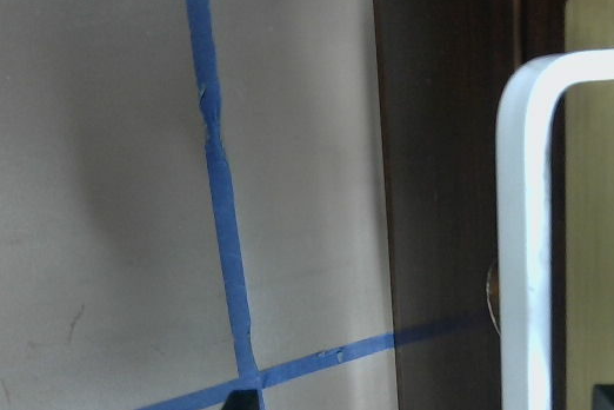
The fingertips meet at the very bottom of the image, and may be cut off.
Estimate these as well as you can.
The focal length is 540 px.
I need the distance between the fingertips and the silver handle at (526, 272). About 0.051 m.
